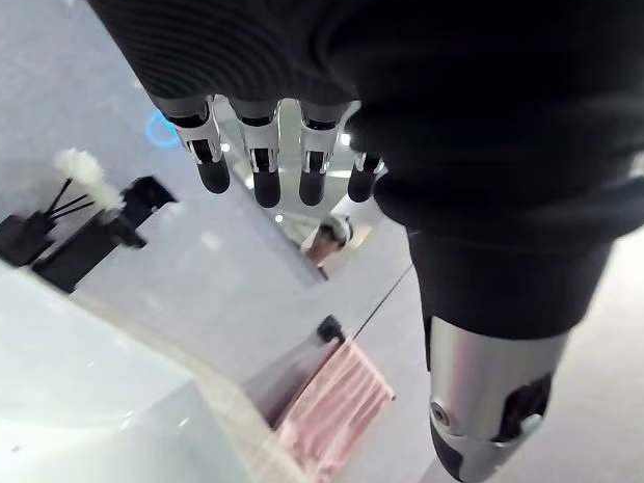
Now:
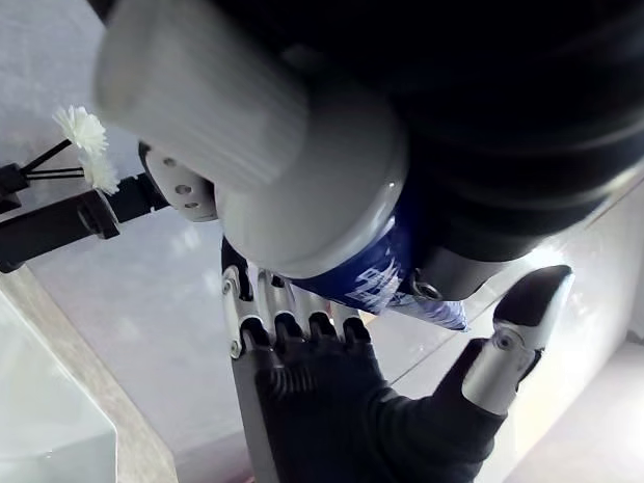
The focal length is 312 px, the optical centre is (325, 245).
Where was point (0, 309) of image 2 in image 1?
[85, 321]
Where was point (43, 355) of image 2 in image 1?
[128, 343]
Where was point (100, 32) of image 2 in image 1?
[48, 67]
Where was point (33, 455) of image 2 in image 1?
[149, 408]
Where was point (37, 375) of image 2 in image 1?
[129, 357]
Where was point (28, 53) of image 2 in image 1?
out of view
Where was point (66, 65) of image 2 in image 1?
[34, 108]
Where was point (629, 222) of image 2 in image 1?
hidden
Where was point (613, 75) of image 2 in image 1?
on the gripper
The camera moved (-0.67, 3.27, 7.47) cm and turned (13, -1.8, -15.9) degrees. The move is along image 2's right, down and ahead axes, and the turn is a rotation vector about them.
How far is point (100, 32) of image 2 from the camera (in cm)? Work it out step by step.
Match in image 1: (48, 67)
Lens distortion: small
Corrected for the turn = (48, 67) rotated by (-13, 1.8, 15.9) degrees = (136, 97)
Shift in y = 97 − 32 = 65 px
Pixels from centre = 97 − 245 = -148 px
Depth = (focal length × move down − pixels from centre × move ahead) ÷ shift = (312 × 3.27 − (-148) × 7.47) ÷ 65 = (1020.24 − (-1105.56)) ÷ 65 = 2125.8 ÷ 65 = 32.7 cm
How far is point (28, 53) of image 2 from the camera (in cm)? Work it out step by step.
Match in image 1: out of view, so can't triangulate
Depth by eye ≈ 30.4 cm
